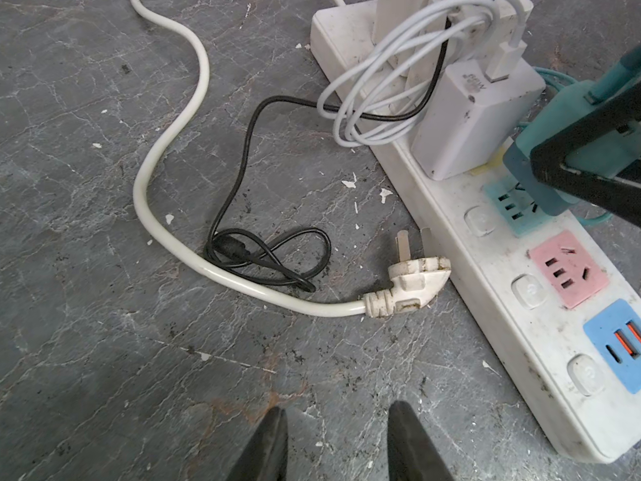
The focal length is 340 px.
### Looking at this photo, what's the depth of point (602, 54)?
About 317 mm

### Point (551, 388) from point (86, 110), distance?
About 310 mm

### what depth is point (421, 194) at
About 195 mm

